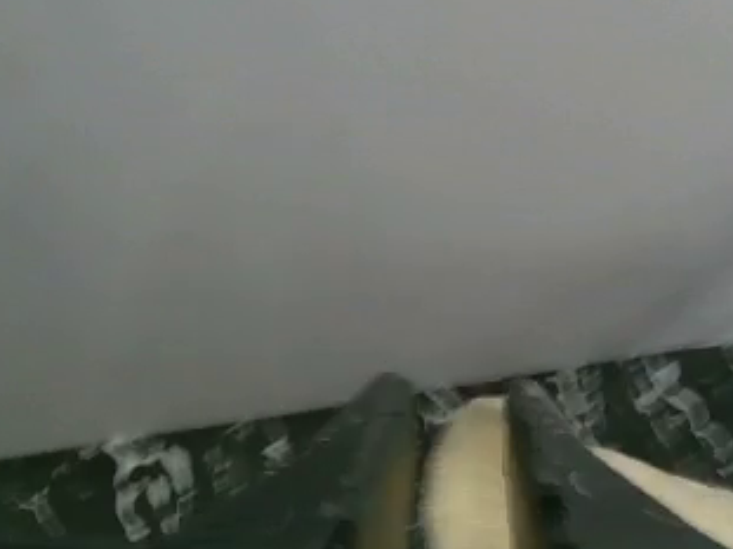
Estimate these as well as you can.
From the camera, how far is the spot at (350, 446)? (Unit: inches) Looks like 4.3 in.
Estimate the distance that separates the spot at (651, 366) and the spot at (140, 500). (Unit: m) Straight line: 0.468 m.
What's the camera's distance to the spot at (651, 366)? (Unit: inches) Roughly 31.1 in.
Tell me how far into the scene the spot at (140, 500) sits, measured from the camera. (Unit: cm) Depth: 51.1 cm.
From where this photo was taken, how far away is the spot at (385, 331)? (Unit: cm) Close to 54.4 cm.
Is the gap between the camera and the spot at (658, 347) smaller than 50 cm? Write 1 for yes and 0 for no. 0
